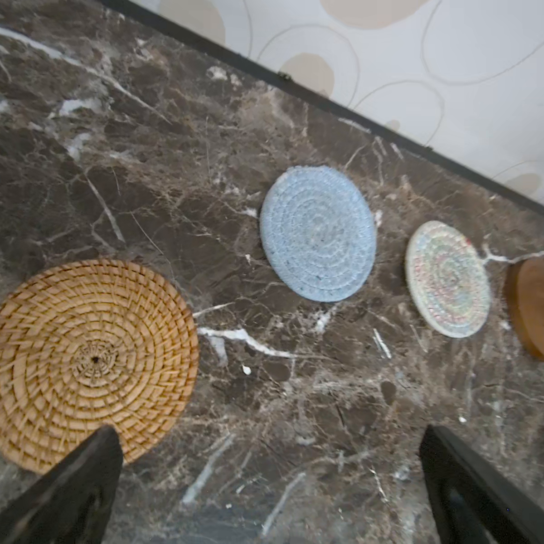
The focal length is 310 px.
### Check the distance from my fingertips to the rattan coaster @ (x=89, y=352).
12 centimeters

### does the gripper need to shift left to line up with the grey-blue coaster @ (x=316, y=218)
(yes/no)
no

### Give the along-axis distance from the fingertip plane to the grey-blue coaster @ (x=316, y=218).
17 centimeters

### What is the remaining forward travel for the fingers to reach the wooden disc @ (x=536, y=295)?
23 centimeters

### Tell me the sideways offset of the wooden disc @ (x=536, y=295) relative to the end effector.
30 centimeters right

